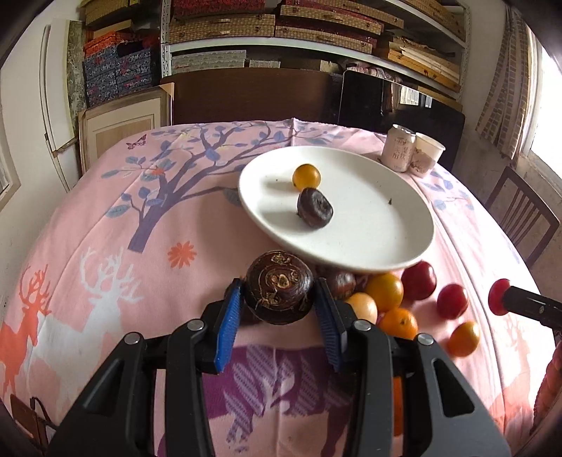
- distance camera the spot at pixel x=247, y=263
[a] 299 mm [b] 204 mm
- b
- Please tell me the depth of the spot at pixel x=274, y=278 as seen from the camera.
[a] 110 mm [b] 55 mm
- a
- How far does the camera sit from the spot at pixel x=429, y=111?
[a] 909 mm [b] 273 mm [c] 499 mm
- a
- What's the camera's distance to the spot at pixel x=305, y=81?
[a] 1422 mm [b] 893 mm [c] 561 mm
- b
